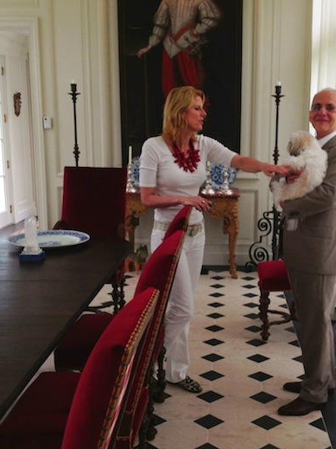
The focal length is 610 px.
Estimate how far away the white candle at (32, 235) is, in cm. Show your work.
Endpoints: (31, 216), (31, 255)
True size ≈ 19.2 cm
Size in the image = 255 - 216 = 39 px
Depth = focal length * true size / size in the image = 610 * 19.2 / 39 = 300.3 cm
